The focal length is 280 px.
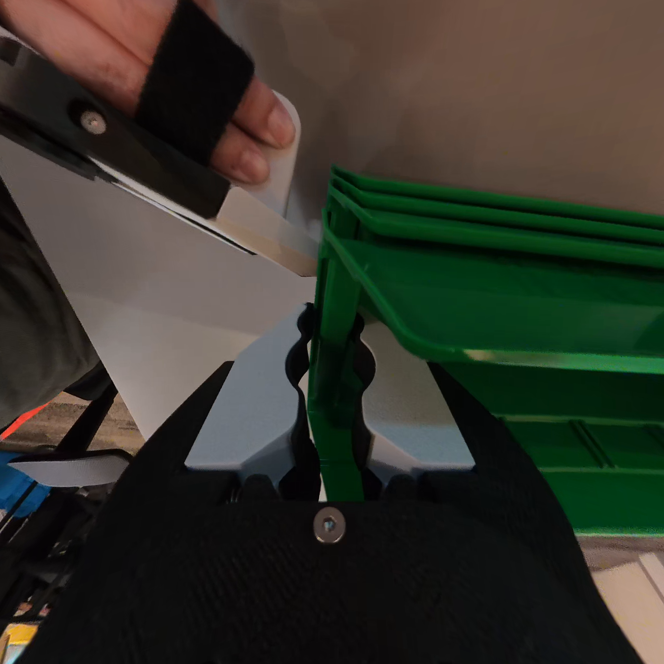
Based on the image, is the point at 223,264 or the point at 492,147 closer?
the point at 492,147

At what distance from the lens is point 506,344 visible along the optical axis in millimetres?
60

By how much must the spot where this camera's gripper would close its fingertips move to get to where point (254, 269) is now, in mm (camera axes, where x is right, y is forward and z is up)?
(-72, 106, 44)

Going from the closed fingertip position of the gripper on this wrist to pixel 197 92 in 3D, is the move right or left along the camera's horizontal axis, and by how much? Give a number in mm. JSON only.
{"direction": "left", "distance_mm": 42}

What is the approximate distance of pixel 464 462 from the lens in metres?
0.06

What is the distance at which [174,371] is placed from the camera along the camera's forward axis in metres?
0.35

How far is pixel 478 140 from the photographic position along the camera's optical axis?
19.1 cm

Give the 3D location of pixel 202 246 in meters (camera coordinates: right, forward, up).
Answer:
(-0.115, 0.246, 0.076)

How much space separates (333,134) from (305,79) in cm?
3.3

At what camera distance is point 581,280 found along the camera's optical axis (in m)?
0.09

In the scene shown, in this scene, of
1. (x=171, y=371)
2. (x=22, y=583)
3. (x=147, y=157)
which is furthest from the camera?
(x=22, y=583)

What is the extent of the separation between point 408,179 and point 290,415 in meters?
0.20

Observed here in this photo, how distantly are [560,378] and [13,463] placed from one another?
83.0cm

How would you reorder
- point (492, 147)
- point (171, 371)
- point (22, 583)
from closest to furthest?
point (492, 147) → point (171, 371) → point (22, 583)

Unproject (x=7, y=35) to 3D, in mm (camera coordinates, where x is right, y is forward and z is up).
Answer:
(-81, 70, 74)

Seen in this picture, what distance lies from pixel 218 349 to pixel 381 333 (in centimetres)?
26.7

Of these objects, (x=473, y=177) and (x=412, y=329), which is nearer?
(x=412, y=329)

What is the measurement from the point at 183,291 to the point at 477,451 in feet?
0.94

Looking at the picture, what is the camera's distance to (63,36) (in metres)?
0.08

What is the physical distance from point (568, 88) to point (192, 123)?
22.4cm

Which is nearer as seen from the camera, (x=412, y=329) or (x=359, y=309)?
(x=412, y=329)

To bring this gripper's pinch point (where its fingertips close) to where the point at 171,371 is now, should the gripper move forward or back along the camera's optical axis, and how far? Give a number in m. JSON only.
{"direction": "forward", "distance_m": 0.200}

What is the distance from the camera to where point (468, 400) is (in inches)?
3.15

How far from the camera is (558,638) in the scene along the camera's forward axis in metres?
0.04

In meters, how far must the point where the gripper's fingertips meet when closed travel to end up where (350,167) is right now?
0.12

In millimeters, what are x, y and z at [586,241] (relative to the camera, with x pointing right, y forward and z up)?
(94, 103, 33)

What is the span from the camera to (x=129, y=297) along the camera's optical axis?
283 mm
